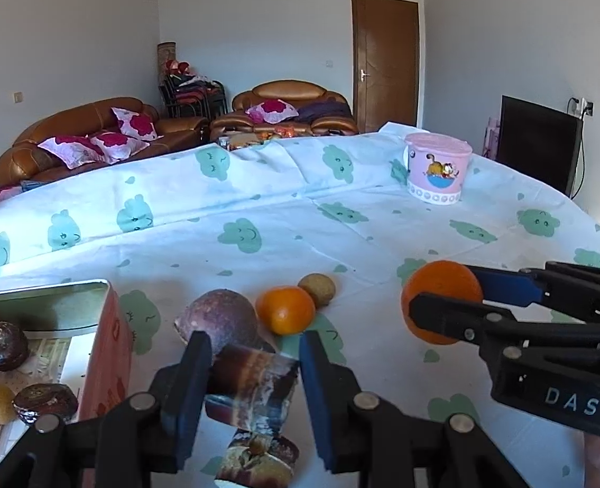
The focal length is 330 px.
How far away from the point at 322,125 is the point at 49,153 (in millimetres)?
2504

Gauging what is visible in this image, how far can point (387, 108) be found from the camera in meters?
3.933

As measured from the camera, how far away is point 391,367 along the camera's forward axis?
193 mm

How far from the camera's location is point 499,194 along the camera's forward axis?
0.423 meters

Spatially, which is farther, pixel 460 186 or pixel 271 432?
pixel 460 186

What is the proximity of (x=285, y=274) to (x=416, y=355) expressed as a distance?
0.130 meters

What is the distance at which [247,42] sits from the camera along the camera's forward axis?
359.0 centimetres

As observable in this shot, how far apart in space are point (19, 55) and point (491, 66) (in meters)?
4.062

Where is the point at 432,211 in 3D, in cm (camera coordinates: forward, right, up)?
(41.1, 18.0, 4.4)

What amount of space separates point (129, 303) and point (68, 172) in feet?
6.251

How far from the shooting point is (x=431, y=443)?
0.215 feet

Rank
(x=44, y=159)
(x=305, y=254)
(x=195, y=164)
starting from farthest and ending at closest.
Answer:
(x=44, y=159), (x=195, y=164), (x=305, y=254)

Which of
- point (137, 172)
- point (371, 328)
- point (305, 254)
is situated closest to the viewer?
point (371, 328)

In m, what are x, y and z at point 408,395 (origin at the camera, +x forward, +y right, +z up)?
(0.173, 0.068, -0.089)

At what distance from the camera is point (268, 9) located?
337.6 cm

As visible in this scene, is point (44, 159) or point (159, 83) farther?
point (159, 83)

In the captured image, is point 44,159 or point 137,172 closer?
point 137,172

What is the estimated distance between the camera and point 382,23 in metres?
3.385

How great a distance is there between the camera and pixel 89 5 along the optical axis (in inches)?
82.74

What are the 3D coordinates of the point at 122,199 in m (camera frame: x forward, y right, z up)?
(0.340, -0.208, 0.056)

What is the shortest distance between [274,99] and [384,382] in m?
3.624

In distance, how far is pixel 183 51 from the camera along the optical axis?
11.984 feet

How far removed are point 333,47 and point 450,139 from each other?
12.918 ft
